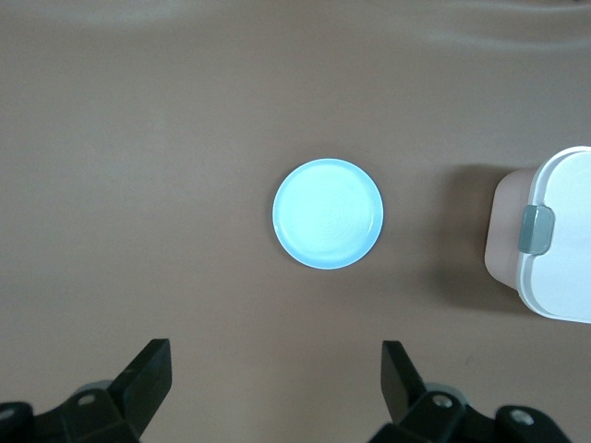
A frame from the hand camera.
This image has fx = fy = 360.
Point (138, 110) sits 59.3 cm from the camera.
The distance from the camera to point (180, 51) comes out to 58.8 cm.
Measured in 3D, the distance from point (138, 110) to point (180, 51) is 12.1 cm.
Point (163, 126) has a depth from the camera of 59.7 cm.
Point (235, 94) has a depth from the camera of 59.7 cm.
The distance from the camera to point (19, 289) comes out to 61.1 cm.
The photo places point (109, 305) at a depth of 61.9 cm.
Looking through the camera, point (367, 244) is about 61.5 cm away.
